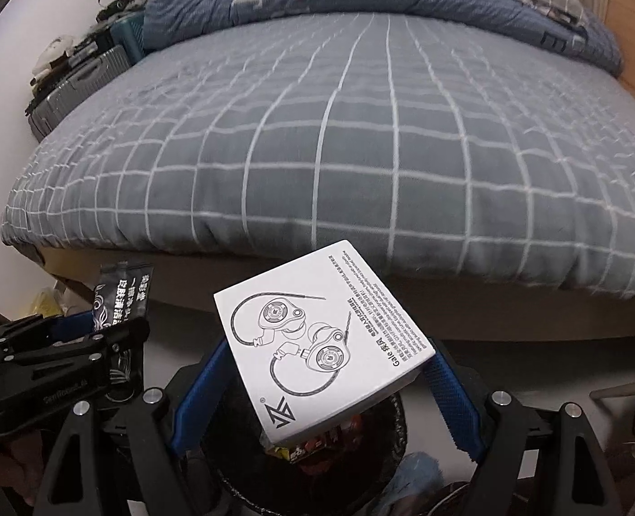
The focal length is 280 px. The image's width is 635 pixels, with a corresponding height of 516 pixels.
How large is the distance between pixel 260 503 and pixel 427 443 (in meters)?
0.373

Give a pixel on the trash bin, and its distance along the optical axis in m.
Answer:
[396, 430], 0.289 m

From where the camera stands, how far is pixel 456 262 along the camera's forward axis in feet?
0.553

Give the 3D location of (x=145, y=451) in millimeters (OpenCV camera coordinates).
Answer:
(-44, 47, 47)

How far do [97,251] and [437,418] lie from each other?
705 millimetres

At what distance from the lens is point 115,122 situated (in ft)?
0.975

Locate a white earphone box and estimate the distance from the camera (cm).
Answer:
(319, 340), 10.2 cm

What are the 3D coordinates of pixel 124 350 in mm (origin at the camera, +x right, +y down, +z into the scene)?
(-124, 57, 139)

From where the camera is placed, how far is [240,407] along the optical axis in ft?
1.311

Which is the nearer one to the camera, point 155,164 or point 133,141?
point 155,164

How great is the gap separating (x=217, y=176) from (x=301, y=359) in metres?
0.150

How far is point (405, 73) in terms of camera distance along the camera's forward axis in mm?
250

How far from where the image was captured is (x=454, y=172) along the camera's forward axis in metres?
0.160

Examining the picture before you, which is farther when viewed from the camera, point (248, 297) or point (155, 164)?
point (155, 164)

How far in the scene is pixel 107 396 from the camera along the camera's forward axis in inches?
5.31

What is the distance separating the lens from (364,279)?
4.68 inches

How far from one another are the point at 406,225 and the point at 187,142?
18.9 cm

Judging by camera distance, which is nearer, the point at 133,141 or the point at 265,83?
the point at 133,141

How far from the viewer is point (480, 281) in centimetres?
17.8
